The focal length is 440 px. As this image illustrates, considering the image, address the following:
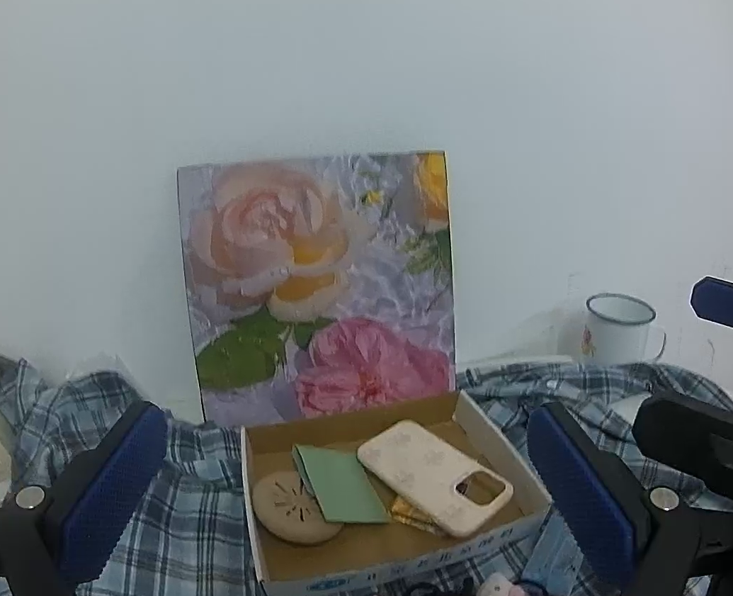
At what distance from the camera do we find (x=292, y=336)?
0.463 meters

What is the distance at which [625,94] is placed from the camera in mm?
533

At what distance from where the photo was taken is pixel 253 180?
433 mm

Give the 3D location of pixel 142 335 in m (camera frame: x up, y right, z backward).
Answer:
(-0.048, -0.269, -0.475)

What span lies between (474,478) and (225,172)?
0.388 m

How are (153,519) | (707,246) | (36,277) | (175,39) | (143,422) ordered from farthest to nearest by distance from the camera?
(707,246) > (36,277) > (175,39) > (153,519) > (143,422)

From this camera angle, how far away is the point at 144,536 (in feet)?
0.946

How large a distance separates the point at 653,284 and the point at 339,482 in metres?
0.651

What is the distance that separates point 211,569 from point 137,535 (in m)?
0.067

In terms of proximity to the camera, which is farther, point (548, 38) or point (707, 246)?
point (707, 246)

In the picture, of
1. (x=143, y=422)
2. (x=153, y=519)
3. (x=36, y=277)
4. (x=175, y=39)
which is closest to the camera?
(x=143, y=422)

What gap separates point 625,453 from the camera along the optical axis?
14.93 inches

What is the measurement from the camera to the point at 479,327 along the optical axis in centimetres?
59.3

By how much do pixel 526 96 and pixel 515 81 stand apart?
24mm

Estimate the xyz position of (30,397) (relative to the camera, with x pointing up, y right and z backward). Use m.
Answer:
(-0.117, -0.371, -0.367)

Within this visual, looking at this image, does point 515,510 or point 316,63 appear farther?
point 316,63

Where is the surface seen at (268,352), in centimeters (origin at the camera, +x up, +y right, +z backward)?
(-5.9, -10.6, -46.0)

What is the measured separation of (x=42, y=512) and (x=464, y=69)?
1.795 feet

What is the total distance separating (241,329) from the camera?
1.483 feet

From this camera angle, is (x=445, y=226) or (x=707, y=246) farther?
(x=707, y=246)

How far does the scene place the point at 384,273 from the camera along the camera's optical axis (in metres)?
0.471

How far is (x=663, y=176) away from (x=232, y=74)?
2.250 feet

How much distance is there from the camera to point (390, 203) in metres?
0.463
